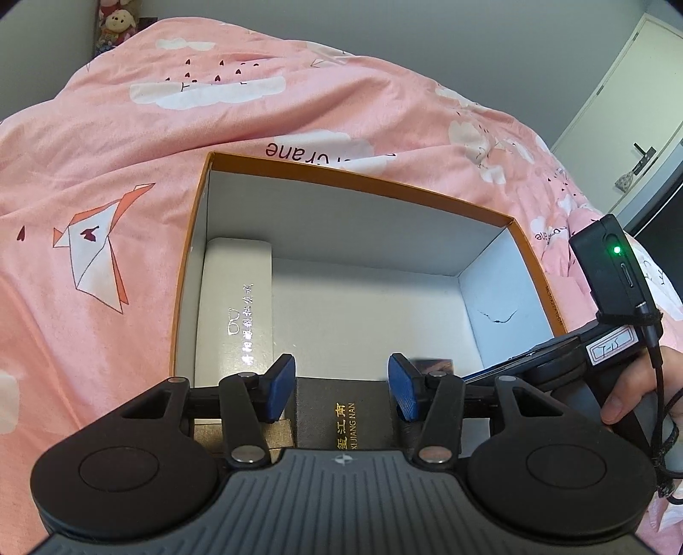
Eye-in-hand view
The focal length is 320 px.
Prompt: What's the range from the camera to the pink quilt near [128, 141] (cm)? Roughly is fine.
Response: about 25 cm

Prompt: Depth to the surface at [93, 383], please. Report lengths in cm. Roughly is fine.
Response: about 16 cm

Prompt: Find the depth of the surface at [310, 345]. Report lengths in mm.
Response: about 270 mm

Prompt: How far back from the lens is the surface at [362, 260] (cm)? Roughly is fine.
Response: about 33 cm

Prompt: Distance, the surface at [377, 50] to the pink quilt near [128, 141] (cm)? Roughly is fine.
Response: about 181 cm

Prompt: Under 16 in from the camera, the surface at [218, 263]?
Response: yes

